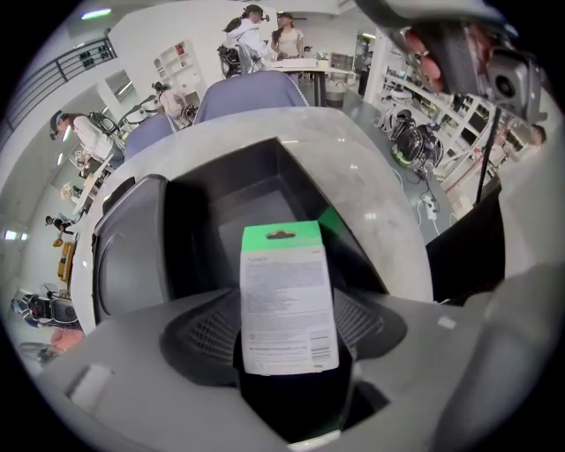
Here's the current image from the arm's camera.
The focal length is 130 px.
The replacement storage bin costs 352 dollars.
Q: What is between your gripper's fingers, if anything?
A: A white package with a green top edge is at your gripper's fingers.
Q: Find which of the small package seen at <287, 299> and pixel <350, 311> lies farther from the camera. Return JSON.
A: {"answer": "small package seen at <287, 299>"}
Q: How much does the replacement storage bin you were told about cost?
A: 352 dollars
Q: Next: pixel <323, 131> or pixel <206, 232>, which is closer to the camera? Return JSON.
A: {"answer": "pixel <206, 232>"}
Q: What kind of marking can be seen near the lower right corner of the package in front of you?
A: There is a barcode near its lower right corner.
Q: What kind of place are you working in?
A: You are in a bright indoor workspace with white walls, tables and shelves, where several people are working.
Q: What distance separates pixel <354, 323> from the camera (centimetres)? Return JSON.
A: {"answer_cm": 6.3}
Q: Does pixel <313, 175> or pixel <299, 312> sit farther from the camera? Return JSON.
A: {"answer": "pixel <313, 175>"}
